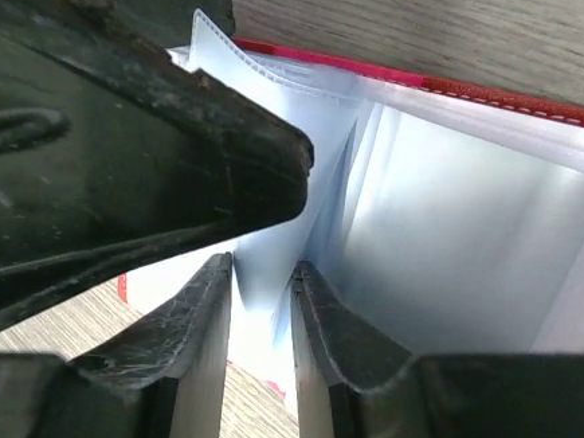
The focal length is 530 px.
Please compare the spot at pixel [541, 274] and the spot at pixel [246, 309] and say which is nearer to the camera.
the spot at pixel [541, 274]

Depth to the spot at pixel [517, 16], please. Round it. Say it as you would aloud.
eleven centimetres

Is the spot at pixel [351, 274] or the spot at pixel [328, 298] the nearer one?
the spot at pixel [328, 298]

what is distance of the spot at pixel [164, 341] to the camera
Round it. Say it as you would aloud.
nine centimetres

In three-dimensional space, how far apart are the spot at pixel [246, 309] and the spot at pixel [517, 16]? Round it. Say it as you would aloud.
ten centimetres

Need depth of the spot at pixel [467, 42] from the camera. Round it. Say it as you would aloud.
eleven centimetres

